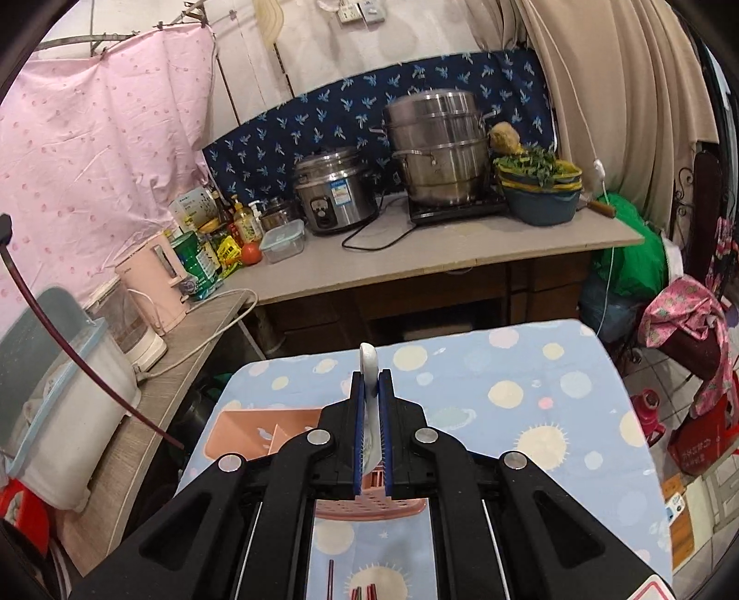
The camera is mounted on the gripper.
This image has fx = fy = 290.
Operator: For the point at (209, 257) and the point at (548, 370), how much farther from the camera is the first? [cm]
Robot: about 51.8 cm
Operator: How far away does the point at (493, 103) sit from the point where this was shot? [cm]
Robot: about 77.4 cm
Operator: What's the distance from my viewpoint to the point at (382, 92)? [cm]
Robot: about 81.4 cm
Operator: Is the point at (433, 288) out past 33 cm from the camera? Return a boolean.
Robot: true
